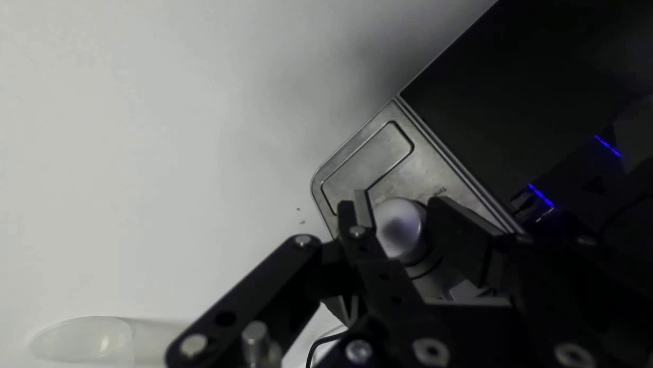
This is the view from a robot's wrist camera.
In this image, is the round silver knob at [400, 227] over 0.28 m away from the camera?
Nope.
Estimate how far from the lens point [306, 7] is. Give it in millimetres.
Roughly 173 mm.
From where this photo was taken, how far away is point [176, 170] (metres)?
Maybe 0.211 m.
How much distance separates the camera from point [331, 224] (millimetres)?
Around 211 mm.
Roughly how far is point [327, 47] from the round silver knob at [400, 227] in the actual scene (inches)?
The distance is about 4.0 in.
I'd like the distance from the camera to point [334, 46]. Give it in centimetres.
Its depth is about 19.3 cm.
